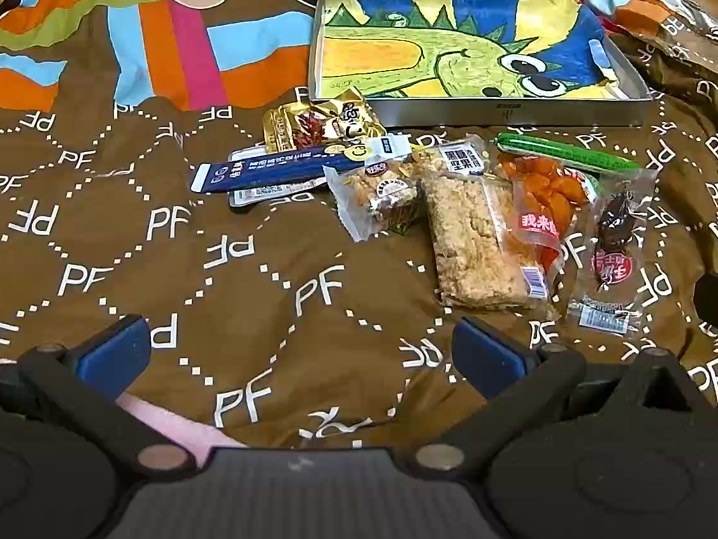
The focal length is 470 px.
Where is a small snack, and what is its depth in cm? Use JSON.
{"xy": [483, 268], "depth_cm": 26.9}
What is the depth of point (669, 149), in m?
0.32
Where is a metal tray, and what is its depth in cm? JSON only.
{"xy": [399, 112], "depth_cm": 41.8}
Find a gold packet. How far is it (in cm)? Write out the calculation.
Pixel: (299, 124)
Edges: (264, 128), (373, 111)
Size in the image = √((373 − 264)² + (128 − 111)²) = 110 px
True size ≈ 9.7 cm
Depth = focal length × true size / size in the image = 470 × 9.7 / 110 = 41.4 cm
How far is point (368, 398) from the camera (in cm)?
21.5
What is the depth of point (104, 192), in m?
0.33
